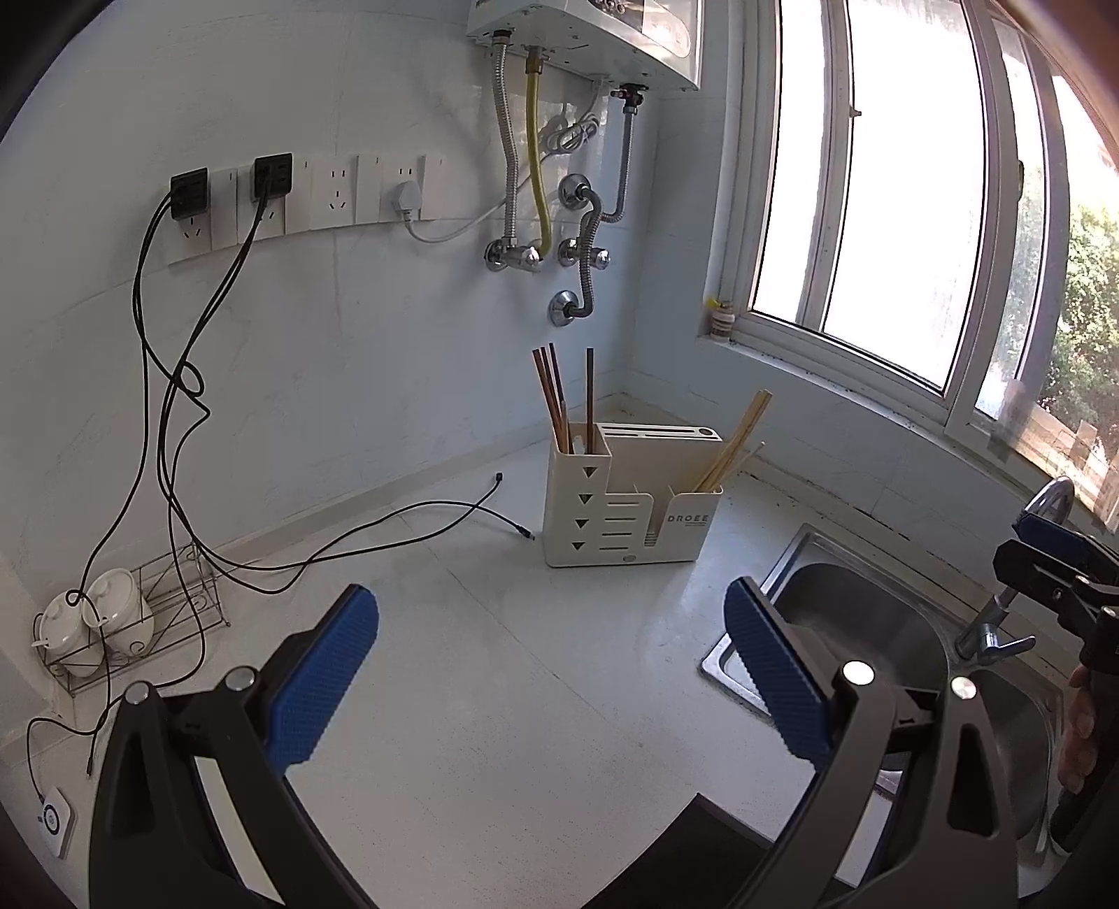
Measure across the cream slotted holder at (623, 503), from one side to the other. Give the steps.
Real size ≈ 17.9 cm
Opposite edges: (632, 563), (634, 424)
Size in pixels = sqrt((634 - 632)^2 + (563 - 424)^2) = 139 px
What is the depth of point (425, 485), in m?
0.664
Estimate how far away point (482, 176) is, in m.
0.482
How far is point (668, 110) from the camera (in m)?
0.597
